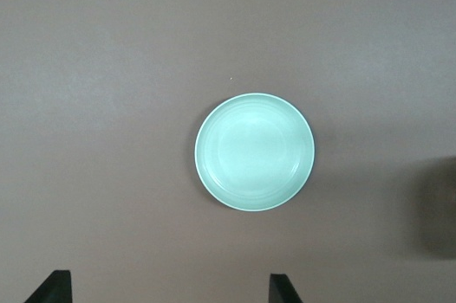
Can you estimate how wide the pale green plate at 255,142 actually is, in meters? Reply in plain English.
Width-wise, the pale green plate at 255,142 comes in at 0.184m.
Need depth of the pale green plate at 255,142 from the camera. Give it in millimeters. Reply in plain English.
The estimated depth of the pale green plate at 255,142 from the camera is 535mm.
